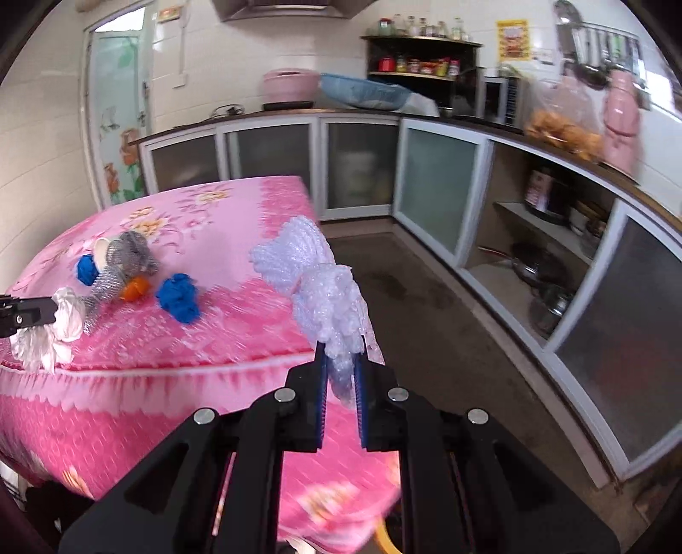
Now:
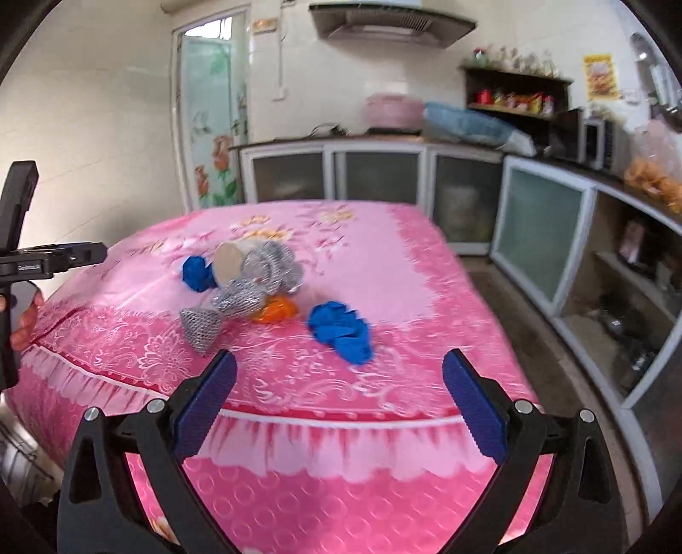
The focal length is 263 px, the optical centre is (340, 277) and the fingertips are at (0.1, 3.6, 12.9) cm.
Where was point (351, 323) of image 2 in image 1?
[180, 289]
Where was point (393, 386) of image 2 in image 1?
[211, 339]
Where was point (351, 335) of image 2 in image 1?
[179, 299]
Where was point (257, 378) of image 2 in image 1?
[120, 344]
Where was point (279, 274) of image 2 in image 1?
[136, 258]
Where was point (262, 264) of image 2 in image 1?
[121, 252]
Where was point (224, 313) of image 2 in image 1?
[99, 297]
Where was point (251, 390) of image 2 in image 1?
[115, 354]
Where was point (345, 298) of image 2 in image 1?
[192, 270]
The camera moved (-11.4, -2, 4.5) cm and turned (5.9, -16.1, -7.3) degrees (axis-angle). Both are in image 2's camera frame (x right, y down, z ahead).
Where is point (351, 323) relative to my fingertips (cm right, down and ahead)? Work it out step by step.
Same point in image 1: (180, 289)
Lens distortion: too large to triangulate
Estimated depth ≈ 25.3 cm
Right of the camera = (x − centre x) × depth ÷ focal length = (351 − 340) × 25.3 ÷ 263 = 1.1 cm
Down from the camera = (y − centre y) × depth ÷ focal length = (323 − 277) × 25.3 ÷ 263 = 4.4 cm
Offset = (right, down, depth) − fingertips = (1.1, 4.4, 25.3) − (0.1, 3.6, 12.9) = (1.0, 0.8, 12.4) cm
Between the fingers? no
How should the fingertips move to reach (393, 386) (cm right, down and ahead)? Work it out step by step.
Same point in image 1: (211, 339)
Lens distortion: too large to triangulate
Estimated depth ≈ 21.0 cm
Right of the camera ≈ 4.5 cm
Down from the camera ≈ 9.4 cm
Offset = (right, down, depth) − fingertips = (4.5, 9.4, 21.0) − (0.1, 3.6, 12.9) = (4.4, 5.8, 8.1) cm
Between the fingers? no
